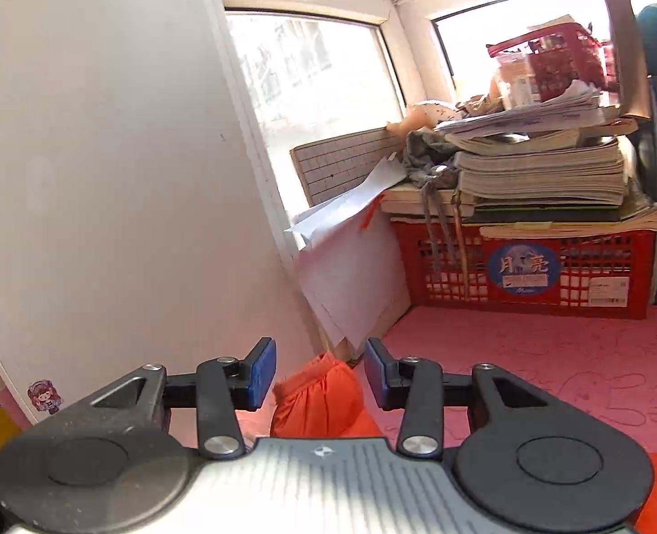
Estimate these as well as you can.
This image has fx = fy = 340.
Q1. How far off is the white wall at (120, 175) from whoever took this picture? Use a full sentence.
A1. From the lens, the white wall at (120, 175) is about 230 mm away.

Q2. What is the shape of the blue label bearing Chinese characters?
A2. The blue label is oval in shape.

Q3. I'm trying to figure out if point (145, 101) or point (355, 468) is closer to the camera. Which? Use a full sentence.
A3. Looking at point (145, 101) and point (355, 468), the camera sits closer to point (355, 468).

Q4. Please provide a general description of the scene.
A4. The view shows a gripper in the foreground facing a pink surface beside a pale wall and bright windows. A red plastic basket stands on the surface with a tall stack of papers and books above it, and another red basket rests on top. A bright orange-red fabric item lies between the gripper's fingers.

Q5. how far is the white wall at (120, 175) from point (184, 315) in real life
Use a full sentence.
A5. A straight line from point (184, 315) to the white wall at (120, 175) would be 134 mm long.

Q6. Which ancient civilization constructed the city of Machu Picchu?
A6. Machu Picchu was constructed by the Inca civilization.

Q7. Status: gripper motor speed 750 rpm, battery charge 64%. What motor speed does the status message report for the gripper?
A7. The reported gripper motor speed is 750 rpm.

Q8. Between the red crate at (528, 266) and point (184, 315), which is nearer the lens? Use a full sentence.
A8. The nearer to the camera, of point (184, 315) and the red crate at (528, 266), is point (184, 315).

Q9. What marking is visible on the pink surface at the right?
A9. Faint cartoon rabbit outlines

